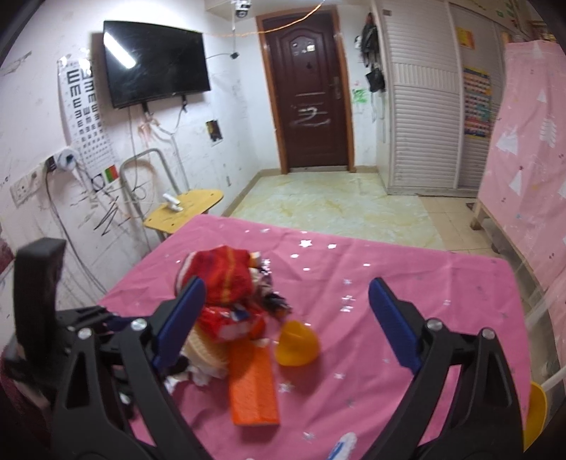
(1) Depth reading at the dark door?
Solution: 2.17 m
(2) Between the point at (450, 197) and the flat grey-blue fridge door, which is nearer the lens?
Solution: No flat grey-blue fridge door in this image
